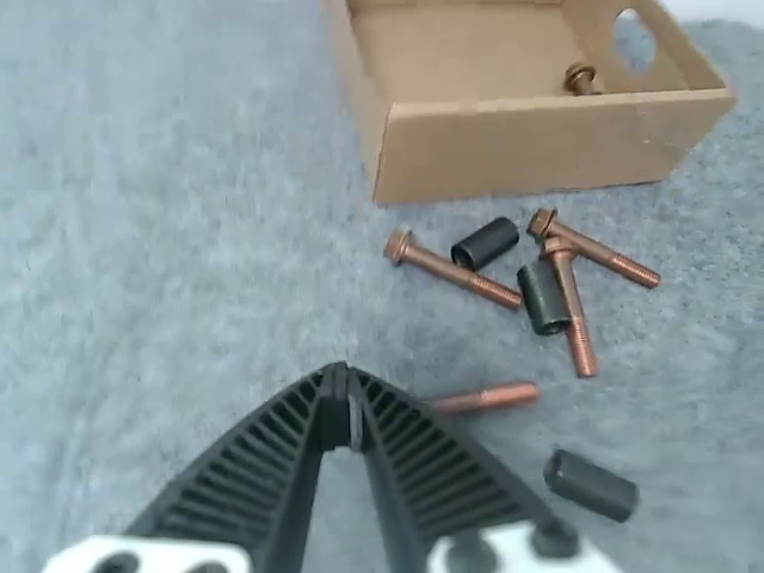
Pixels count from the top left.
[request] Width across the loose sleeve, please. (in centimeters)
[reply] approximately 1.8 cm
[request] Distance from the loose sleeve at column 592, row 484 to the copper bolt at column 484, row 398? (in centimeters)
[reply] approximately 5.5 cm
